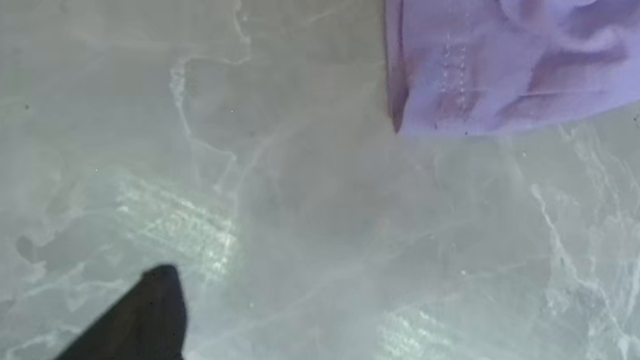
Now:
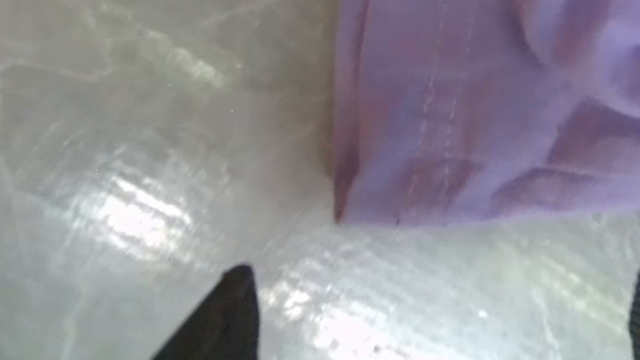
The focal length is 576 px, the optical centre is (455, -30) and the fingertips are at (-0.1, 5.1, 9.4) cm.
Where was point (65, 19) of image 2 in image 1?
[223, 27]
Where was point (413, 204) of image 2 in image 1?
[444, 117]
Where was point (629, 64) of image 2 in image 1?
[569, 17]
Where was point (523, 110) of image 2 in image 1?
[508, 58]
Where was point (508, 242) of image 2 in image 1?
[511, 154]
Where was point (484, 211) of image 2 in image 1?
[491, 124]
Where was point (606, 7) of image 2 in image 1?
out of view
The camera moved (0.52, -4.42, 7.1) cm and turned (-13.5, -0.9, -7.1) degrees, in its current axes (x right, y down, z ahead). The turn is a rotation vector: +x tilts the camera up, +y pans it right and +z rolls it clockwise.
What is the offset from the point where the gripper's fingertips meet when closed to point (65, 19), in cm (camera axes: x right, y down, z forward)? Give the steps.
Same point in image 1: (223, 27)
Lens distortion: small
With the camera's turn undone = (223, 27) rotated by (13.5, 0.9, 7.1) degrees = (234, -138)
Parallax in x = 234 - 65 = 169 px
Pixels from centre = 234 - 455 = -221 px
Depth = (focal length * move right - pixels from centre * move ahead) / parallax = (576 * 0.52 - (-221) * 7.1) / 169 = (299.52 - (-1569.1)) / 169 = 1868.62 / 169 = 11.1 cm
Right of the camera = (x - centre x) * depth / focal length = (65 - 455) * 11.1 / 576 = -7.5 cm
Down from the camera = (y - centre y) * depth / focal length = (19 - (-30)) * 11.1 / 576 = 0.9 cm
From the fingertips = (right, down, depth) - fingertips = (-7.5, 0.9, 11.1) - (-0.1, 5.1, 9.4) = (-7.4, -4.2, 1.7) cm
Between the fingers? no
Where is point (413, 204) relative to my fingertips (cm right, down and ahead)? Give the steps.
Same point in image 1: (444, 117)
Lens distortion: small
With the camera's turn undone = (444, 117) rotated by (13.5, 0.9, 7.1) degrees = (444, -23)
Parallax in y = -23 - 204 = -227 px
Pixels from centre = -23 - (-30) = 7 px
Depth = (focal length * move down - pixels from centre * move ahead) / parallax = (576 * (-4.42) - 7 * 7.1) / (-227) = (-2545.92 - 49.7) / (-227) = -2595.62 / (-227) = 11.4 cm
Right of the camera ~ -0.8 cm
Down from the camera ~ 4.4 cm
From the fingertips = (right, down, depth) - fingertips = (-0.8, 4.4, 11.4) - (-0.1, 5.1, 9.4) = (-0.7, -0.7, 2.0) cm
Between the fingers? no
